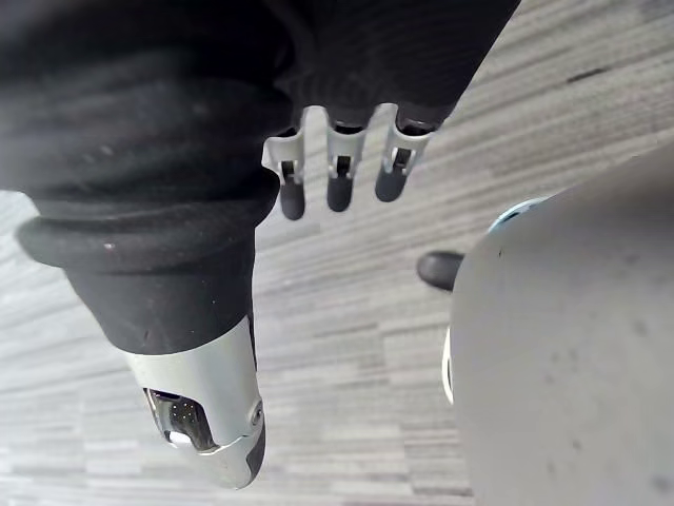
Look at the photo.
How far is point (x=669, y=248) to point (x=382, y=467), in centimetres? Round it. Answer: Approximately 60 centimetres
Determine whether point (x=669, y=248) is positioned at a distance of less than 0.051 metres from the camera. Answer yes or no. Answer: No
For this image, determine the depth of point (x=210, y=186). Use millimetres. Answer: Approximately 53 millimetres
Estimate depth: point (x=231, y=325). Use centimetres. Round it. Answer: Approximately 7 centimetres
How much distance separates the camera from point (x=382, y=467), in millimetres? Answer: Approximately 558 millimetres
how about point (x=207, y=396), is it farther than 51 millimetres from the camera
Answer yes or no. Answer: Yes
